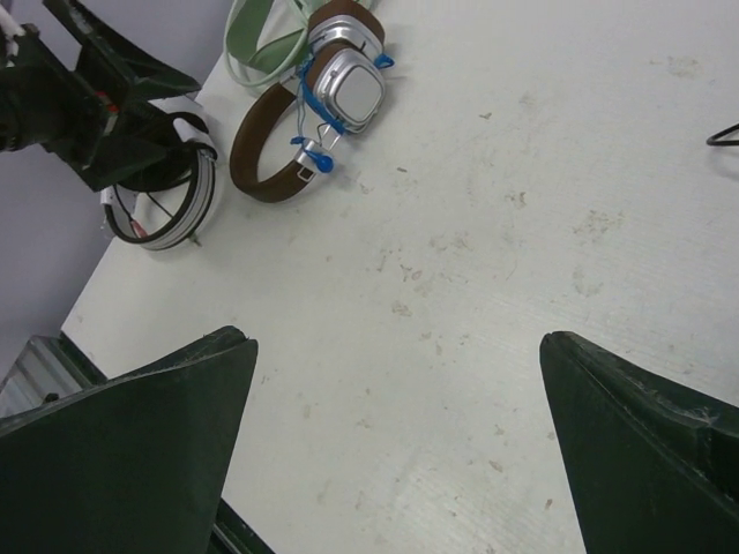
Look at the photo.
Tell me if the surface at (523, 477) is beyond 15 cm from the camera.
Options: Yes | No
Yes
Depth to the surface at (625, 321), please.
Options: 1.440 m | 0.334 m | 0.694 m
0.334 m
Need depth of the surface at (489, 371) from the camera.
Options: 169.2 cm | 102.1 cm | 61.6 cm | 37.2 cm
37.2 cm
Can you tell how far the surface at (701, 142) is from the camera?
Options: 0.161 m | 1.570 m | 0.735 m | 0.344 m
0.344 m
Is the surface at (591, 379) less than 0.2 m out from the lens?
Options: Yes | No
Yes
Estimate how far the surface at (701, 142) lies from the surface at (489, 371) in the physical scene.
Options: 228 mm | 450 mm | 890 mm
228 mm
